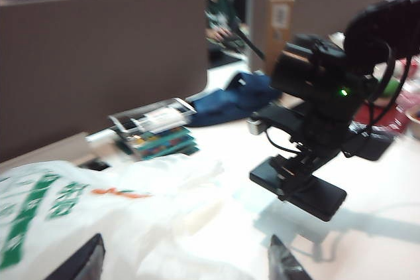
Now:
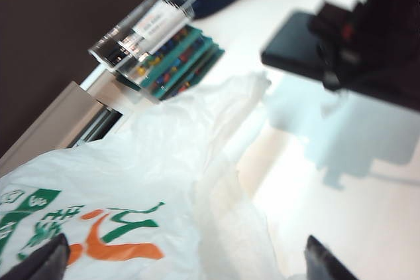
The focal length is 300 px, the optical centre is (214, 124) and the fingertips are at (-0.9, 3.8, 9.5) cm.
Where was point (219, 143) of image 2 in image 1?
[184, 189]
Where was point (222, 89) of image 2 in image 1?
[195, 161]
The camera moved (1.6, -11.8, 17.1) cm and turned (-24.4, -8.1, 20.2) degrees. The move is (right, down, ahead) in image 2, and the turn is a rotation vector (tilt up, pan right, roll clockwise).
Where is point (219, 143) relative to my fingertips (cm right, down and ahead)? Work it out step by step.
Same point in image 1: (184, 189)
Lens distortion: small
With the camera's turn undone = (184, 189) rotated by (24.4, 8.1, -20.2) degrees = (228, 61)
Shift in y = 61 - 143 = -82 px
Pixels from centre = 61 - 124 = -63 px
Depth = (focal length · move down - pixels from centre · move ahead) / shift = (300 · (-11.8) - (-63) · 17.1) / (-82) = (-3540 - (-1077.3)) / (-82) = -2462.7 / (-82) = 30.0 cm
Right of the camera = (x - centre x) · depth / focal length = (219 - 214) · 30.0 / 300 = 0.5 cm
Down from the camera = (y - centre y) · depth / focal length = (143 - 124) · 30.0 / 300 = 1.9 cm
Offset = (right, down, depth) - fingertips = (0.5, 1.9, 30.0) - (-0.9, 3.8, 9.5) = (1.4, -1.9, 20.5) cm
If I closed now, would that point be between the fingertips? no
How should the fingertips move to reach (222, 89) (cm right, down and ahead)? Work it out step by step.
Same point in image 1: (195, 161)
Lens distortion: small
With the camera's turn undone = (195, 161) rotated by (24.4, 8.1, -20.2) degrees = (229, 29)
Shift in y = 29 - 89 = -60 px
Pixels from centre = 29 - 124 = -95 px
Depth = (focal length · move down - pixels from centre · move ahead) / shift = (300 · (-11.8) - (-95) · 17.1) / (-60) = (-3540 - (-1624.5)) / (-60) = -1915.5 / (-60) = 31.9 cm
Right of the camera = (x - centre x) · depth / focal length = (222 - 214) · 31.9 / 300 = 0.9 cm
Down from the camera = (y - centre y) · depth / focal length = (89 - 124) · 31.9 / 300 = -3.7 cm
Offset = (right, down, depth) - fingertips = (0.9, -3.7, 31.9) - (-0.9, 3.8, 9.5) = (1.8, -7.5, 22.4) cm
If I closed now, would that point be between the fingertips? no
